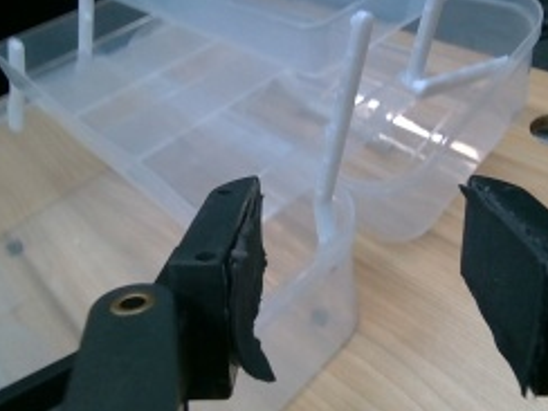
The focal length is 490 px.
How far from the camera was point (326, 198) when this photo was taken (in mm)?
248

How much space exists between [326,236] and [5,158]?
1.045ft

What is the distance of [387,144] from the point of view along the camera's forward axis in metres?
0.437

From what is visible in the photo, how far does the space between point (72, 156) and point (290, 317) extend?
30.7cm

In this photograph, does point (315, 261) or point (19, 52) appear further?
point (19, 52)

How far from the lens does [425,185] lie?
1.069 ft

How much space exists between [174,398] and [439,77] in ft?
0.809

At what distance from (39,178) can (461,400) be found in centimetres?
39.4

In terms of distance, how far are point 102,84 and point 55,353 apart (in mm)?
200

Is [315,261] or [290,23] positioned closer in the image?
[290,23]

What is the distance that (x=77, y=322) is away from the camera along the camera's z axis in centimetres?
37.3

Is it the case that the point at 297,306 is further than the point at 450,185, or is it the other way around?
the point at 450,185

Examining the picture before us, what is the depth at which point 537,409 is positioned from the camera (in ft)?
0.862

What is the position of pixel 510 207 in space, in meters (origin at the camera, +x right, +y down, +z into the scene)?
(0.042, 0.000, 0.082)

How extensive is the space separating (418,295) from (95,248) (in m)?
0.265

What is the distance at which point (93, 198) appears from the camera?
0.471m

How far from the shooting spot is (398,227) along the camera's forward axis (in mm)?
347

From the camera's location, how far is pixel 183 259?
0.240 ft

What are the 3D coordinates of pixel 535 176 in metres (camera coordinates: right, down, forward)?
(0.214, -0.024, 0.379)

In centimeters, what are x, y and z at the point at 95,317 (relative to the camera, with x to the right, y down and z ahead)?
(-2.3, 1.5, 6.7)

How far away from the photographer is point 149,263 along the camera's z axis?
0.399 meters

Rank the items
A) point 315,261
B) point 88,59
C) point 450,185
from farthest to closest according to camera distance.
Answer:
1. point 88,59
2. point 450,185
3. point 315,261

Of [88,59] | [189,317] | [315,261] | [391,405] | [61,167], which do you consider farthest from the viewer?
[61,167]
